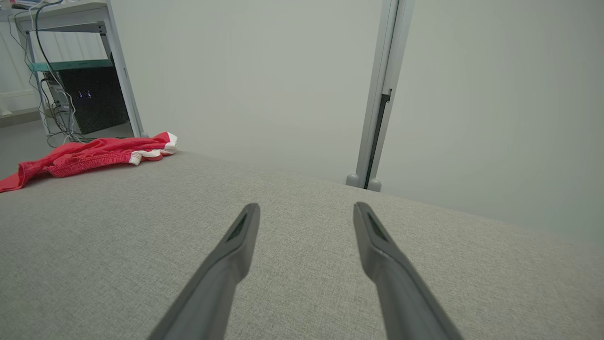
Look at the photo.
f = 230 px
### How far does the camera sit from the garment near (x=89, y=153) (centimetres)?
Approximately 41 centimetres.

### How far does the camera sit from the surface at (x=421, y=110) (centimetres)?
Approximately 58 centimetres.

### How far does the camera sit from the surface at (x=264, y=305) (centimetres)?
Approximately 21 centimetres.

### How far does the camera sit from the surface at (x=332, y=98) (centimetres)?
Approximately 66 centimetres.

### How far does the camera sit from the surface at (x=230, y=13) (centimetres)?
Approximately 68 centimetres.

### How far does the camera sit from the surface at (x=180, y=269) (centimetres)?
Approximately 23 centimetres.

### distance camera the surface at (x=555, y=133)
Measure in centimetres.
Approximately 49 centimetres.

